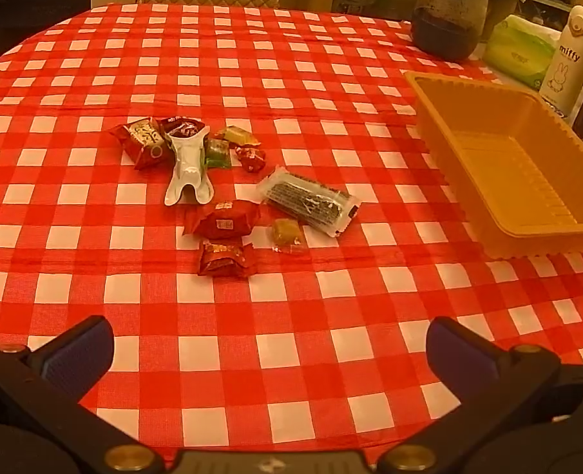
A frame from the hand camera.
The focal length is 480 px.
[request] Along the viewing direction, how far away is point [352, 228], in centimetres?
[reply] 43
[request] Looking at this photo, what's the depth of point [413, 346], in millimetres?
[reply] 352
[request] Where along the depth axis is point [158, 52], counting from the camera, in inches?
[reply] 25
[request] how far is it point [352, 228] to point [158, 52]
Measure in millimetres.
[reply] 397
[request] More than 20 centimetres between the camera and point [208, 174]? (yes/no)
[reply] Yes.
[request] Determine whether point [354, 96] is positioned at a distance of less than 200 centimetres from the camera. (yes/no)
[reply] Yes.
